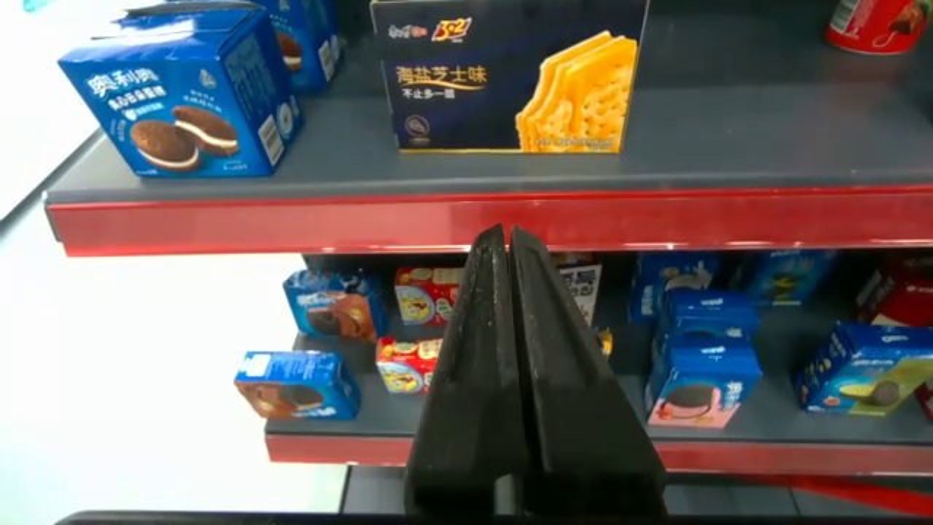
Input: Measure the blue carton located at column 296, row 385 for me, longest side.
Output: 0.145m
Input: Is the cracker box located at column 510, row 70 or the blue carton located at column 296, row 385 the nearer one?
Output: The cracker box
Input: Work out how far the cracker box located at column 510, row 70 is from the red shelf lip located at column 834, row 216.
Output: 0.178m
